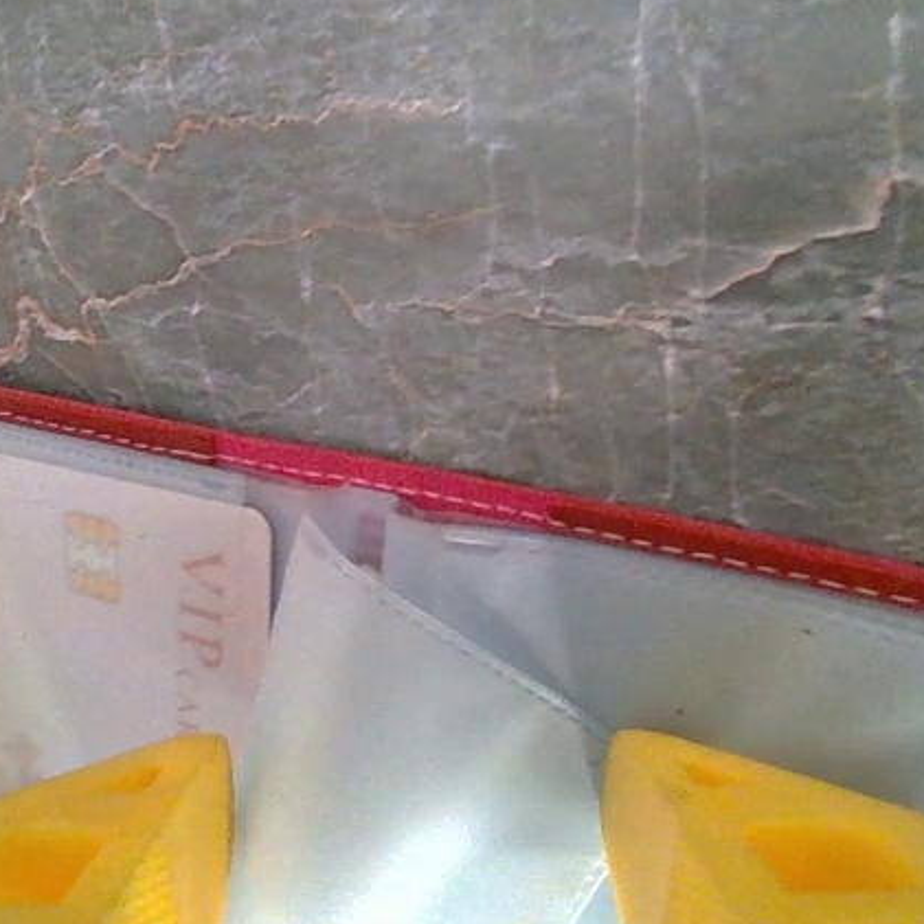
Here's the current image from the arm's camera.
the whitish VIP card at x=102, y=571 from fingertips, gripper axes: Left 42 mm / up 7 mm / forward 28 mm.
